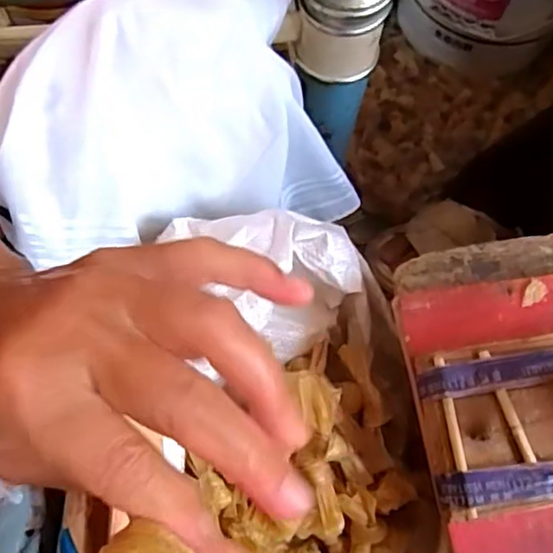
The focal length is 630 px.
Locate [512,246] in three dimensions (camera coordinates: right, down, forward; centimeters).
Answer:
(15.0, -1.9, 39.8)

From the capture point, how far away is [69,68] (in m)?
0.378

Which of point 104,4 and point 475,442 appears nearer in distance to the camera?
point 475,442

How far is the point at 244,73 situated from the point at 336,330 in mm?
184

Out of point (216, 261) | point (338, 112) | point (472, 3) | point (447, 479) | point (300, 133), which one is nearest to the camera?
point (216, 261)

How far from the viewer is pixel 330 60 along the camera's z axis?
567mm

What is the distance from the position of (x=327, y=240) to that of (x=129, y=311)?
225mm

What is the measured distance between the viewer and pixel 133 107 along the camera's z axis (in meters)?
0.393

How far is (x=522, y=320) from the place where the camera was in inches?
14.51

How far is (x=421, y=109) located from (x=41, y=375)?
764 millimetres

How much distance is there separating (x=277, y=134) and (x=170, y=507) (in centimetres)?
29.7

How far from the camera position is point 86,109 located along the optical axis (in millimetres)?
387

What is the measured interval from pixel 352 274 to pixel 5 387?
26.9cm

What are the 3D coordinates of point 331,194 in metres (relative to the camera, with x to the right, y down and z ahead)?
(0.045, -0.068, 0.520)

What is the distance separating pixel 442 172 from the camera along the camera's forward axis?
817mm

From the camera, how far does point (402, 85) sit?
0.855 m

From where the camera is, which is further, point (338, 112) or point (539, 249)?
point (338, 112)

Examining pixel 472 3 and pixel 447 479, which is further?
pixel 472 3

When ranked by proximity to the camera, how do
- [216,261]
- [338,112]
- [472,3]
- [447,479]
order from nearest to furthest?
[216,261] < [447,479] < [338,112] < [472,3]

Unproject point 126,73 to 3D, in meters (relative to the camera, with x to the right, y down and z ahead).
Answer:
(-0.092, -0.125, 0.386)

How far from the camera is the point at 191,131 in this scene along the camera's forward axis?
40.7 cm

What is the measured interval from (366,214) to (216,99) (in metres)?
0.479

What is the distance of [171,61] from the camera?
389mm
